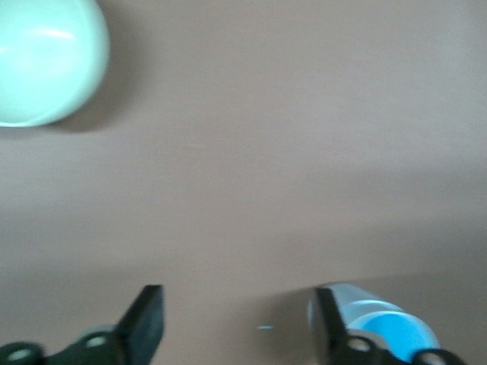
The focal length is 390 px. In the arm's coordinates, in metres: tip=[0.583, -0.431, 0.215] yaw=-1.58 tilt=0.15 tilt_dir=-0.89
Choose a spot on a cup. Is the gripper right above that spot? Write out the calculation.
Cup: pixel (386, 326)
Spot straight below the gripper: (226, 237)
Offset right in the picture: about 0.127 m
Offset up in the picture: about -0.065 m
Picture right, in the arm's axes = (cos(yaw), sin(yaw)) = (cos(-1.58), sin(-1.58)) = (-0.009, -1.000)
Picture up, in the arm's axes = (-sin(yaw), cos(yaw)) = (1.000, -0.009)
Move = offset right * picture right + offset up * picture up = 0.127 * (-0.009, -1.000) + (-0.065) * (1.000, -0.009) = (-0.066, -0.126) m
Goal = tip + move = (0.583, -0.431) + (-0.066, -0.126) = (0.517, -0.557) m
Distance to move = sqrt((-0.066)^2 + (-0.126)^2) = 0.142 m
Lined up (within 0.02 m)? 0.142 >= 0.02, so no
